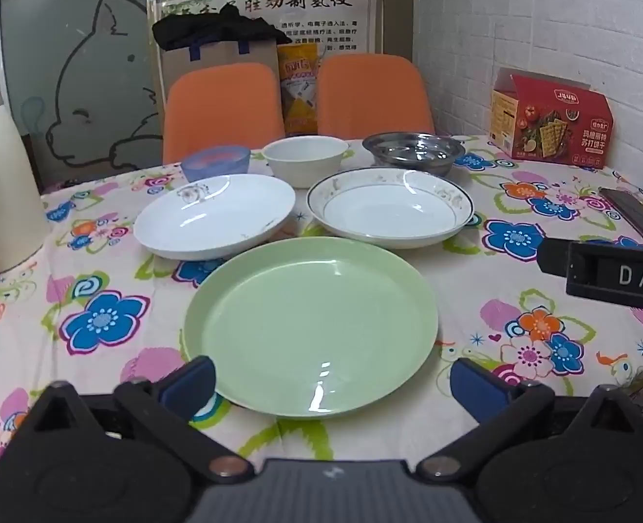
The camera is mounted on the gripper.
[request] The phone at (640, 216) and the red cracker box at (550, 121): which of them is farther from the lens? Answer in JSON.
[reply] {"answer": "red cracker box"}
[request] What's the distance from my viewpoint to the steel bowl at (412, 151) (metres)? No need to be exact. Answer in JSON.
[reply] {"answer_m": 0.51}
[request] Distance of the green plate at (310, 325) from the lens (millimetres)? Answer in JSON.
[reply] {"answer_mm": 263}
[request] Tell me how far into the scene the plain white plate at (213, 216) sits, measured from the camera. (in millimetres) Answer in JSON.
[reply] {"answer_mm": 414}
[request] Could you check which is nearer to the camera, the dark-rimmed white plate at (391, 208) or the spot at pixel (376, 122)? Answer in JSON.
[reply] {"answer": "dark-rimmed white plate at (391, 208)"}
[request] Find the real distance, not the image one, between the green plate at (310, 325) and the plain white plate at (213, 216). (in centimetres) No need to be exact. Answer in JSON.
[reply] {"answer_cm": 22}
